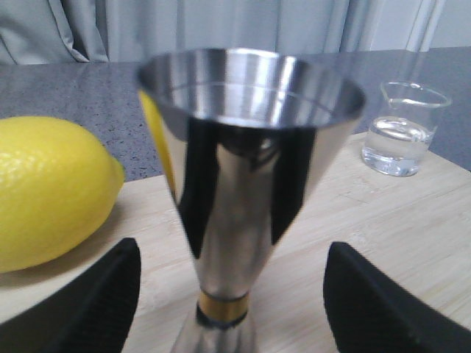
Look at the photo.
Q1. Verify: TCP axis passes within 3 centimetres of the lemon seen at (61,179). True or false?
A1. False

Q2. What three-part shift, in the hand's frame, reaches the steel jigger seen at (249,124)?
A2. Head 0.2 centimetres right, 5.8 centimetres up and 4.5 centimetres back.

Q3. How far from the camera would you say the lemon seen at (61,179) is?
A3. Depth: 15.0 centimetres.

